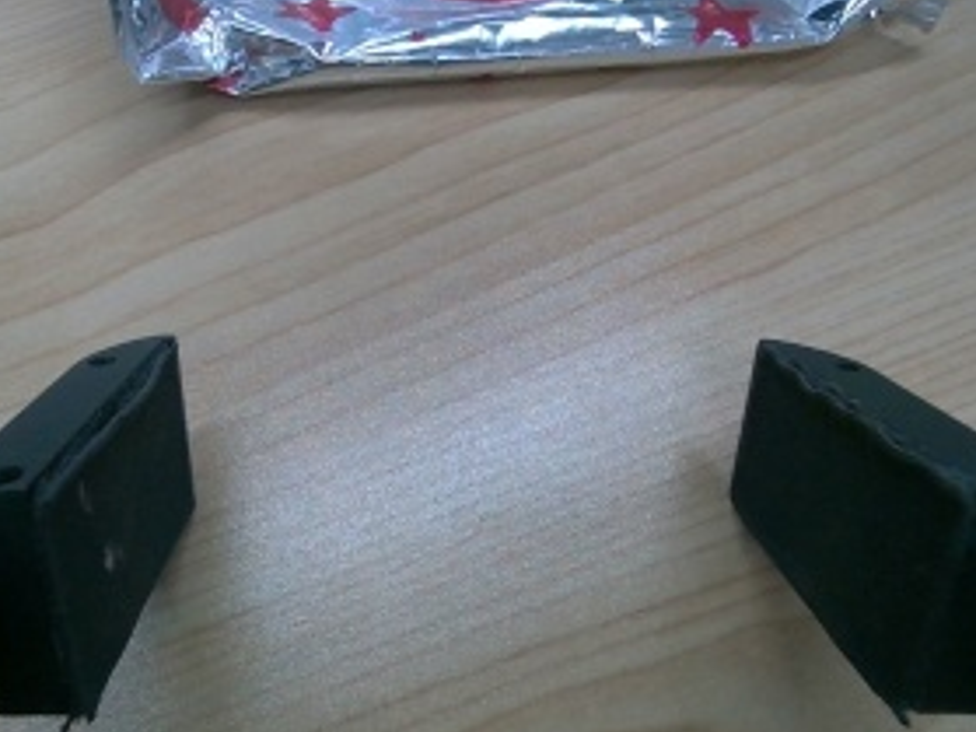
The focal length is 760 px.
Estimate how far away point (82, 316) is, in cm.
11.6
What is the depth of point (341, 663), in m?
0.096
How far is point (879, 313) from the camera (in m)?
0.119
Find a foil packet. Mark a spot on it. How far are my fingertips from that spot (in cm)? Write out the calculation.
Where the fingertips would meet: pixel (483, 413), depth: about 11.2 cm
Foil packet: pixel (253, 36), depth: about 13.1 cm
Forward = object depth - fingertip depth = 13.1 - 11.2 = 1.9 cm
Right of the fingertips: about -3.8 cm
Down from the fingertips: about -6.5 cm
Straight-line distance = sqrt(forward^2 + right^2 + down^2) = sqrt(1.9^2 + (-3.8)^2 + (-6.5)^2) = 7.8 cm
